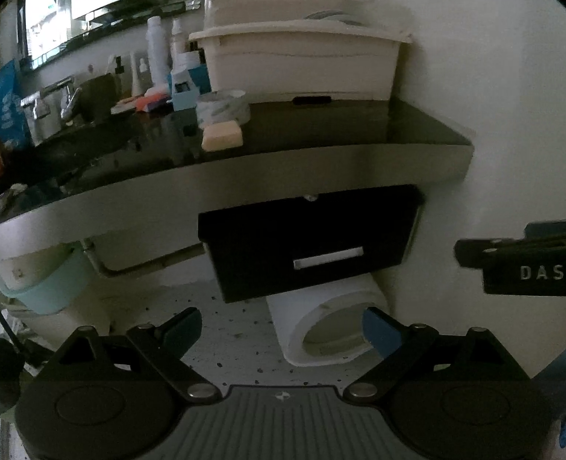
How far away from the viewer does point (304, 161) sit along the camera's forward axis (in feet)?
1.047

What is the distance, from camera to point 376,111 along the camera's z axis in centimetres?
43.6

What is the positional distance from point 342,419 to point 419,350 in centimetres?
3.9

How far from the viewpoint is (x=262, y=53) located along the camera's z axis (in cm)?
39.3

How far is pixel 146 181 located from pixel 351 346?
0.689 m

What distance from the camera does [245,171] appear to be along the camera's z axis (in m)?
0.310

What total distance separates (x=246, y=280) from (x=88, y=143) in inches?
16.57

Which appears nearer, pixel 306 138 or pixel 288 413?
pixel 288 413

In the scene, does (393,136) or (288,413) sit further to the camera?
(393,136)

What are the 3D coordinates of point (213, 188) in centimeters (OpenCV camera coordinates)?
(-8.2, -4.9, 31.4)

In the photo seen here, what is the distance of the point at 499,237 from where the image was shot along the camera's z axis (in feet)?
1.109

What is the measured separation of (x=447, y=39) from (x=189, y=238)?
0.931 meters

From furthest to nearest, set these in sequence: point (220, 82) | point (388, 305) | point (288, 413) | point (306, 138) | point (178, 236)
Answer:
point (178, 236)
point (388, 305)
point (220, 82)
point (306, 138)
point (288, 413)

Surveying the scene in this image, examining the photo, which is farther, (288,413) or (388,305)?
(388,305)

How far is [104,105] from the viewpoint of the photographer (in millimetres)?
550

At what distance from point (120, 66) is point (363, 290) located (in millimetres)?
869

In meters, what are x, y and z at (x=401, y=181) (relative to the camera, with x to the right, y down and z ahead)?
(0.174, -0.074, 0.373)

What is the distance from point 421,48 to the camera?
405 mm

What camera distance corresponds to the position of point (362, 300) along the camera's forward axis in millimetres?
648

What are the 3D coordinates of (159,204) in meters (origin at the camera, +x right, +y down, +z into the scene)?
(-0.149, -0.032, 0.306)

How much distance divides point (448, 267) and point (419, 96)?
14.00 inches

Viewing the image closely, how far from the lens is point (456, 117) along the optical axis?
1.251ft

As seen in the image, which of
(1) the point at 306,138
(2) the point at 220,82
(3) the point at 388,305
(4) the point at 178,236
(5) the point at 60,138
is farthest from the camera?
(4) the point at 178,236
